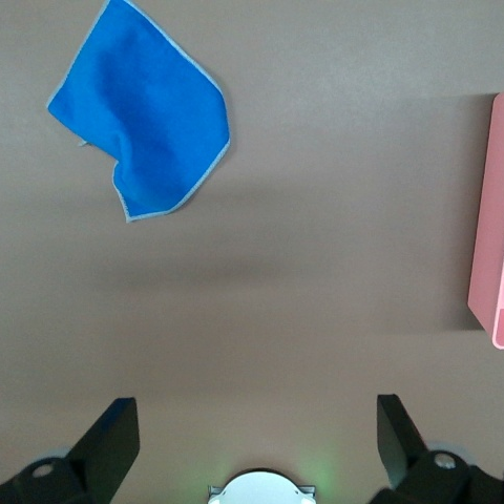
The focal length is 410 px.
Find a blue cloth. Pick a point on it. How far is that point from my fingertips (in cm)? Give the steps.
Where the fingertips would meet: at (259, 401), depth ~ 16.4 cm
Blue cloth: at (132, 95), depth ~ 51.5 cm
Forward = object depth - fingertip depth = 51.5 - 16.4 = 35.1 cm
Right of the fingertips ~ -18.4 cm
Down from the fingertips ~ -26.2 cm
Distance = sqrt(forward**2 + right**2 + down**2) = sqrt(35.1**2 + (-18.4)**2 + (-26.2)**2) = 47.5 cm
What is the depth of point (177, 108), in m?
0.524
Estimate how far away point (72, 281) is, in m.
0.602
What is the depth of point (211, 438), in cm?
68.0
